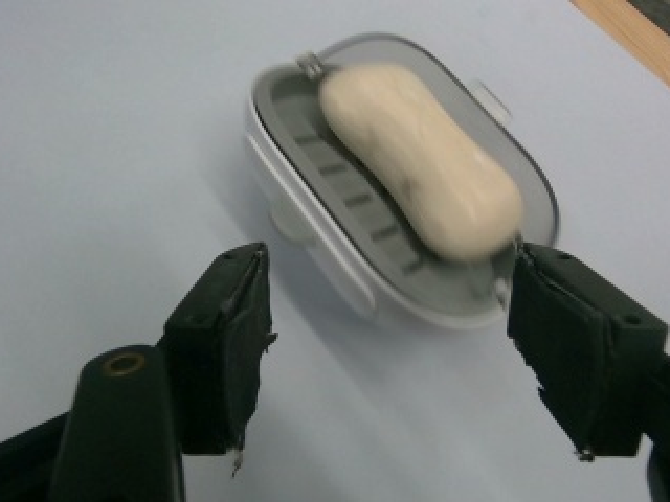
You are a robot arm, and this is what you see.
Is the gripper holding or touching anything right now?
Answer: It doesn't appear to be holding anything.
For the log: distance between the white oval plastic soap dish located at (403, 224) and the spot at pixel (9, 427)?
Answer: Straight line: 0.170 metres.
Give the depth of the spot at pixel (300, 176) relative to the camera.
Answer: The camera is 0.156 metres from the spot at pixel (300, 176).
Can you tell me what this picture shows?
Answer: A cream-coloured bar of soap sits in an open grey and white soap dish on a pale surface, with the two dark jaws of a gripper in front of it.
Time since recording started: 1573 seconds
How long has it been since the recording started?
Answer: It has been 1573 seconds since the recording started.
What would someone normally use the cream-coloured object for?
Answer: It looks like a bar of soap, which is used for washing.
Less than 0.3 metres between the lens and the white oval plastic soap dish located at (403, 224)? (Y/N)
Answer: Y
